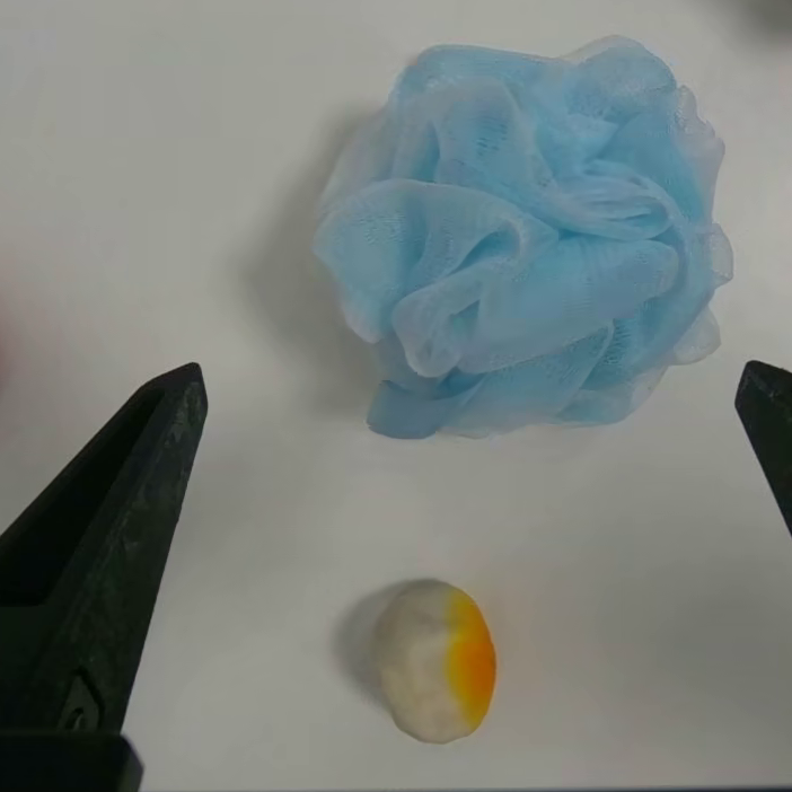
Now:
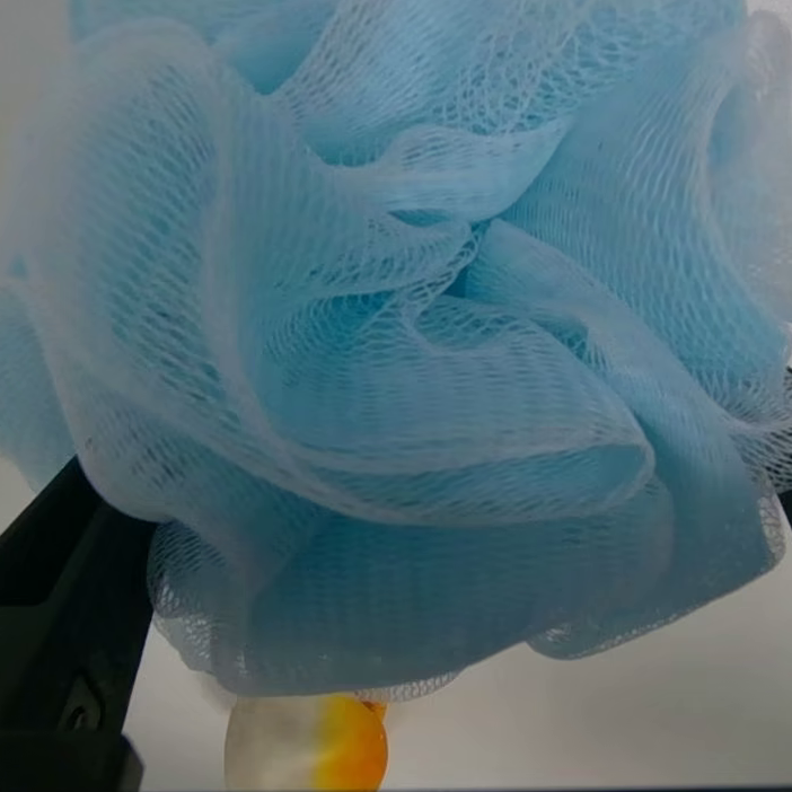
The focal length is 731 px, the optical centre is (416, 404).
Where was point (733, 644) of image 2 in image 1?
[747, 554]
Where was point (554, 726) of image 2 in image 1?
[627, 661]
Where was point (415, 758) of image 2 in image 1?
[515, 719]
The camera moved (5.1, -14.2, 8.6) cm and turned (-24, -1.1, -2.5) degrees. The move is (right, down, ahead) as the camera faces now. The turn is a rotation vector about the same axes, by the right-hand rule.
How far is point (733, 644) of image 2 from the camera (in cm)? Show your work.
Match in image 1: (747, 554)
Lens distortion: small
Without the rotation = (747, 554) rotated by (24, 1.1, 2.5) degrees = (764, 258)
Disparity in y = 258 - 644 = -386 px
Pixels from centre = 258 - 404 = -146 px
Depth = (focal length · move down - pixels from centre · move ahead) / disparity = (731 · (-14.2) - (-146) · 8.6) / (-386) = (-10380.2 - (-1255.6)) / (-386) = -9124.6 / (-386) = 23.6 cm
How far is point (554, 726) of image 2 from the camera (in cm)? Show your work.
Match in image 1: (627, 661)
Lens distortion: small
Without the rotation = (627, 661) rotated by (24, 1.1, 2.5) degrees = (626, 354)
Disparity in y = 354 - 726 = -372 px
Pixels from centre = 354 - 404 = -50 px
Depth = (focal length · move down - pixels from centre · move ahead) / disparity = (731 · (-14.2) - (-50) · 8.6) / (-372) = (-10380.2 - (-430)) / (-372) = -9950.2 / (-372) = 26.7 cm
